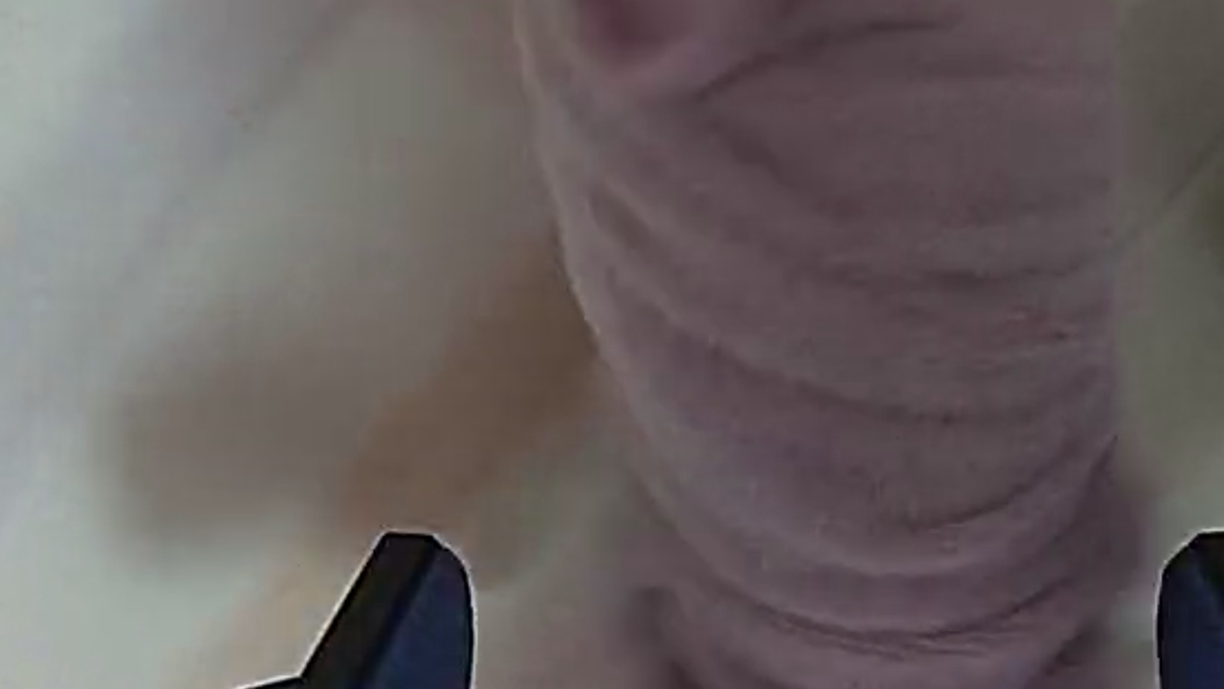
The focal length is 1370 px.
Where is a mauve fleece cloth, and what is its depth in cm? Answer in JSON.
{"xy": [845, 287], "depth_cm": 8.7}
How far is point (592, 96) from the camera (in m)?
0.08
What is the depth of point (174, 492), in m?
0.11
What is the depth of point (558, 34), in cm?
8.3
